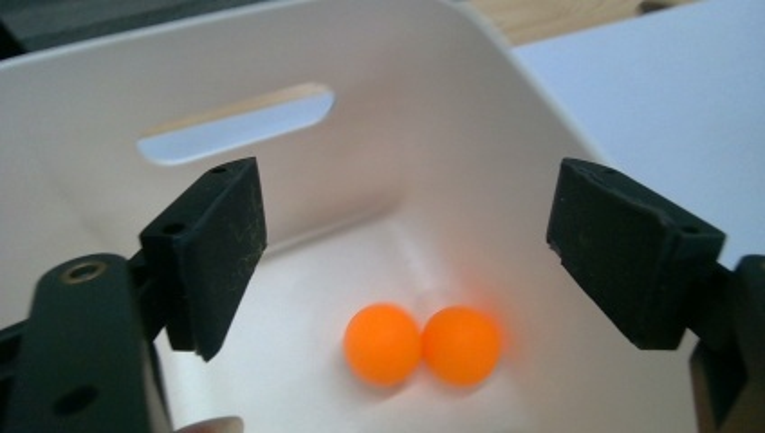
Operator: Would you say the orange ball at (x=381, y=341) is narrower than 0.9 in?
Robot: no
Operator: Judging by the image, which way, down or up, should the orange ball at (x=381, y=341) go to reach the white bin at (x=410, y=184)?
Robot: up
